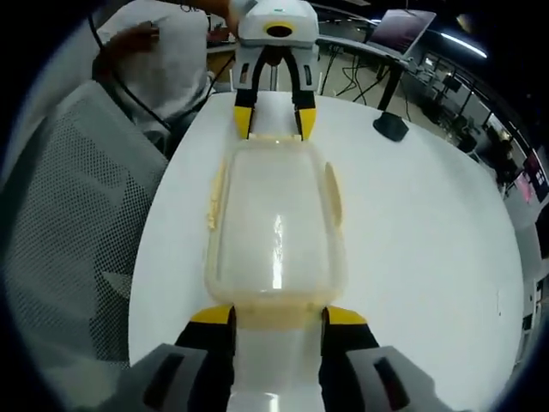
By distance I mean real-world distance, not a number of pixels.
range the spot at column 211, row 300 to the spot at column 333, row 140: 23.9 cm
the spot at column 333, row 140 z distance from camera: 22.6 cm
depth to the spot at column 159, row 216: 15.3 cm
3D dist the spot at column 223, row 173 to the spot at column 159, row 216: 8.0 cm
